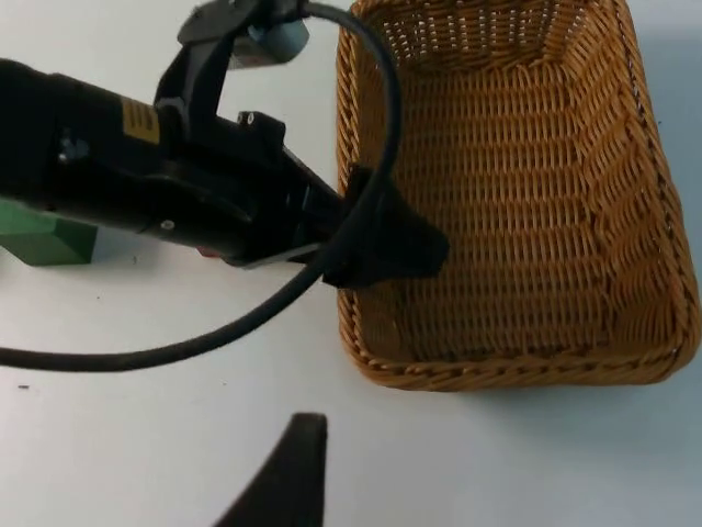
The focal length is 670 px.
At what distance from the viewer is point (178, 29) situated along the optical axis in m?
0.59

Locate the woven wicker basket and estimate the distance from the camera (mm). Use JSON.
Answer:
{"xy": [514, 166], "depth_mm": 480}

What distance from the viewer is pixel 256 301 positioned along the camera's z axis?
47.0 centimetres

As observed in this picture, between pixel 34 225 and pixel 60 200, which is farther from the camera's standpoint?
pixel 34 225

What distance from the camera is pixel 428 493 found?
1.319 ft

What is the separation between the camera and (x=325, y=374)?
44.1cm

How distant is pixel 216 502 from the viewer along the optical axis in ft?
1.36

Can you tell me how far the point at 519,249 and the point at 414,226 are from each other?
0.15 metres

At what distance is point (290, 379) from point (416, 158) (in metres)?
0.19

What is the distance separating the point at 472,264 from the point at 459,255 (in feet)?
0.04

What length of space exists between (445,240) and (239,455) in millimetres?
196

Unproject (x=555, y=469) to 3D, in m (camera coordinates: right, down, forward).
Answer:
(0.121, 0.111, 0.399)

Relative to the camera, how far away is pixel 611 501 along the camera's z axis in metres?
0.39

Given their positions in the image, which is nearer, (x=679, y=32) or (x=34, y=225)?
(x=34, y=225)

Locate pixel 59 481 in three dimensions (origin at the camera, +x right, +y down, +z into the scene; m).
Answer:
(-0.187, 0.128, 0.434)

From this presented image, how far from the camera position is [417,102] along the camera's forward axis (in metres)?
0.52

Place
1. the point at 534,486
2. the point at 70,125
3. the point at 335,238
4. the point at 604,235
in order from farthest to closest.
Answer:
the point at 604,235 → the point at 534,486 → the point at 335,238 → the point at 70,125

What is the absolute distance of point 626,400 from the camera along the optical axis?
0.41m
